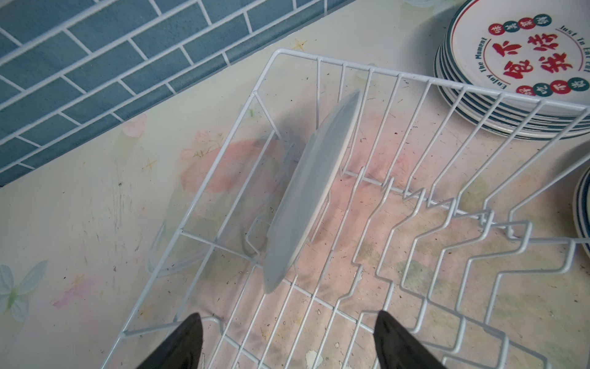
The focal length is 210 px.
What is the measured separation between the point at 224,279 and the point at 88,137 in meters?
0.43

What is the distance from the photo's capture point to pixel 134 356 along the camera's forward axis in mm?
272

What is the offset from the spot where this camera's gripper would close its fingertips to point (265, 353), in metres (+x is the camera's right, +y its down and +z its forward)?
(-0.024, 0.114, 0.148)

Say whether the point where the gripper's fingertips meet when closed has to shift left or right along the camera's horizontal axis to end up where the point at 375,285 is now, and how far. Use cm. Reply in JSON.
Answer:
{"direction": "right", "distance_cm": 10.4}

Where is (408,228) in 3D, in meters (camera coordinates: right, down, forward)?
(0.149, 0.030, 0.252)

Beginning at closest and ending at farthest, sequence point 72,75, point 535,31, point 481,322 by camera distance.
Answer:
point 481,322, point 535,31, point 72,75

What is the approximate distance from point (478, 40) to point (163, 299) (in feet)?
1.72

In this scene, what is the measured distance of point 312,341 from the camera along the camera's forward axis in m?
0.24

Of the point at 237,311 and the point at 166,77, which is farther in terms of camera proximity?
the point at 166,77

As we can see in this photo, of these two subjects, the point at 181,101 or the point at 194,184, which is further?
the point at 181,101

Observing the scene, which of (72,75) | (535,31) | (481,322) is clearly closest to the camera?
(481,322)

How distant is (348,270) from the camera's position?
0.25 meters

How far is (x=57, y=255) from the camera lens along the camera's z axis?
0.34 meters

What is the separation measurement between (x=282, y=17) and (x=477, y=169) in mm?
402

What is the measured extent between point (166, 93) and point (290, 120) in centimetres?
28.3

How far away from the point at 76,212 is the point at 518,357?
62.9 cm

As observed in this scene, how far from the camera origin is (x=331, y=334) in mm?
236

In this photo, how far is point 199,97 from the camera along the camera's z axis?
1.258 feet

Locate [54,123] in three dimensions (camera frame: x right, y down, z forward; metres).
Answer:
(-0.434, -0.139, 0.388)

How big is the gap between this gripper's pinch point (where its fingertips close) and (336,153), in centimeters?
9.0

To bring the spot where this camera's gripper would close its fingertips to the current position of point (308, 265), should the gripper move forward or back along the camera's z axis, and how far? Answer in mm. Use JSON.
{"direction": "forward", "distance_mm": 168}

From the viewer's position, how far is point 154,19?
323 millimetres

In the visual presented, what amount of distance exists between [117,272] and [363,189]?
0.38 metres

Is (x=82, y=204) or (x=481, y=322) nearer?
(x=481, y=322)

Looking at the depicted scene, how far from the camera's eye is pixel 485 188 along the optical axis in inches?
9.82

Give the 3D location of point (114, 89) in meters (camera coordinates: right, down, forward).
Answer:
(-0.316, -0.193, 0.380)

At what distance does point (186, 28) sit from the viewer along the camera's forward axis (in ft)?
1.14
